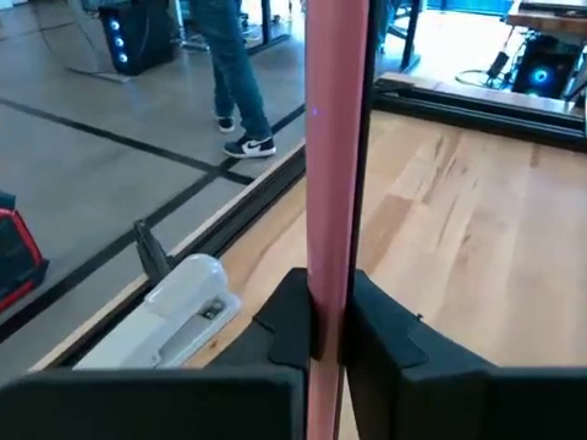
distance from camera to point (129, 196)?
192.9cm
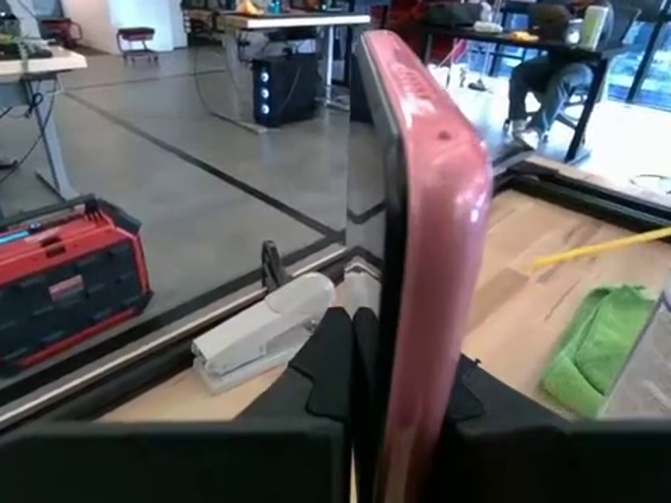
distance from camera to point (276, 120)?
369.1cm
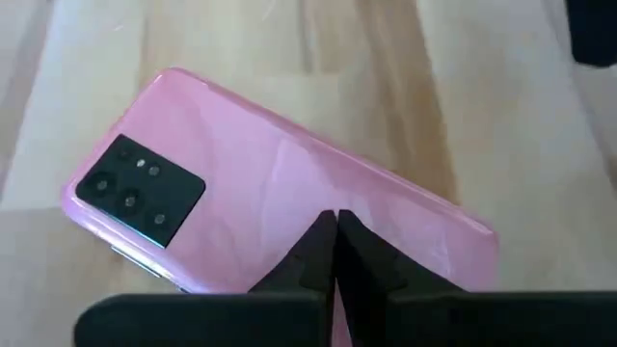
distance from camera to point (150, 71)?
11.0cm
